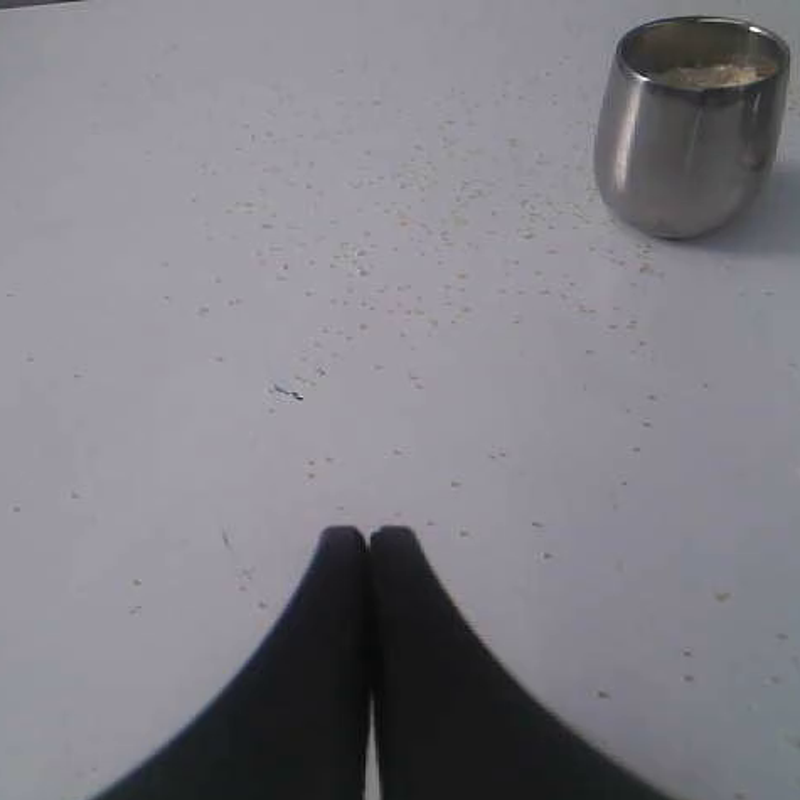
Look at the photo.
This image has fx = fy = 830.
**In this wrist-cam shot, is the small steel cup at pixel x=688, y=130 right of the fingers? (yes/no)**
Yes.

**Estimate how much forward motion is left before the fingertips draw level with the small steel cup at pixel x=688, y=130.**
Around 23.9cm.

